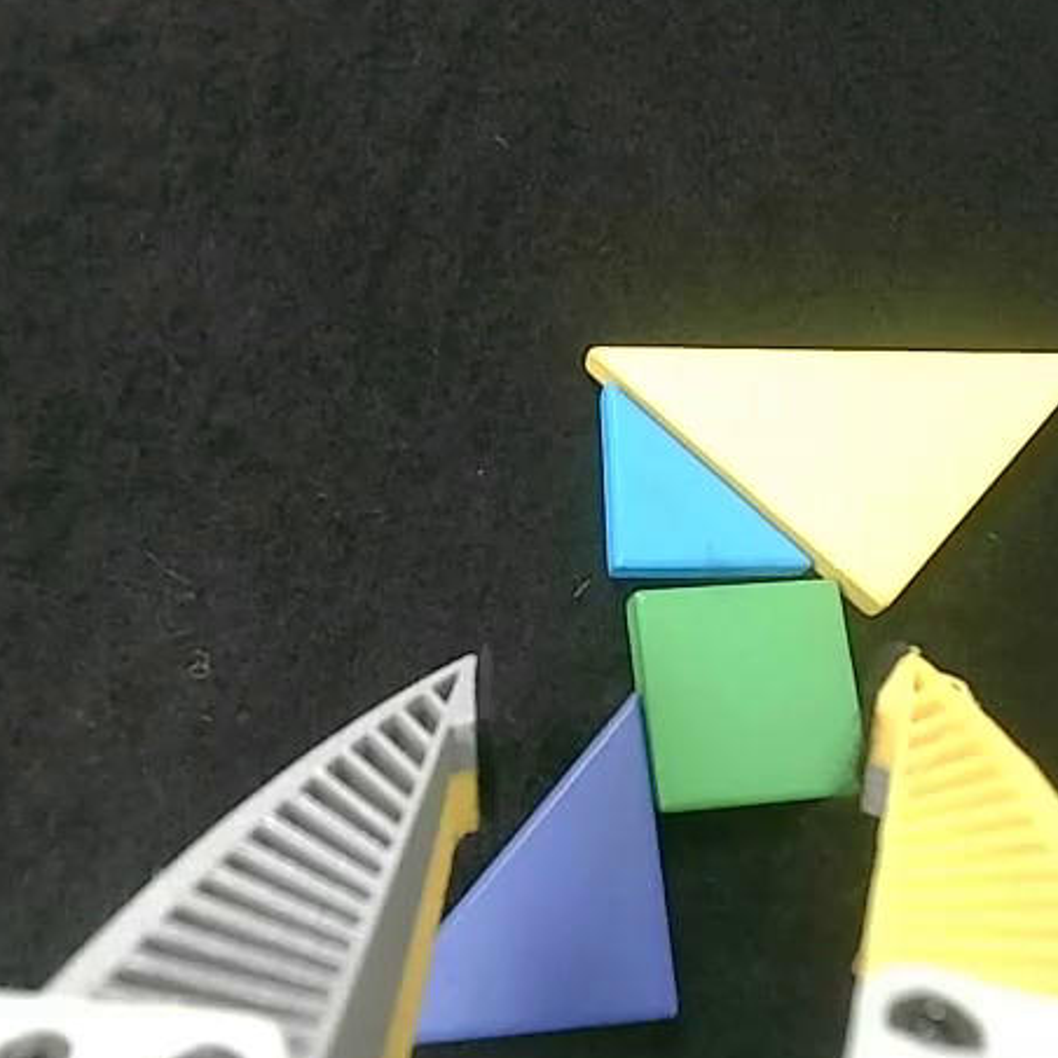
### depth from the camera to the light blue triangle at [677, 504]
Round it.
It's 18 centimeters away.

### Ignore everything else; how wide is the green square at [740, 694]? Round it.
Maybe 4 centimeters.

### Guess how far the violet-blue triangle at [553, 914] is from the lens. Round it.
16 centimeters, roughly.

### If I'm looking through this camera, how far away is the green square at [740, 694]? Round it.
About 17 centimeters.

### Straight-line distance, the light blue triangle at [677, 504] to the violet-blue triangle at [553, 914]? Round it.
My estimate is 7 centimeters.

